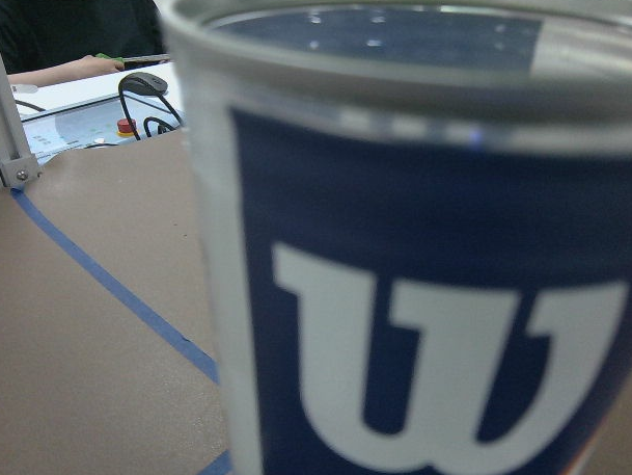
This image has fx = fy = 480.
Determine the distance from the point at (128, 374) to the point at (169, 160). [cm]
30.0 cm

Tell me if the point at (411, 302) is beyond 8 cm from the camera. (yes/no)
yes

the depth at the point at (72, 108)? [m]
0.890 m

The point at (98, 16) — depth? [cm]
137.2 cm

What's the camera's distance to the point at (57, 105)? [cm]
95.0 cm

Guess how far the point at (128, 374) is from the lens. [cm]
28.1 cm

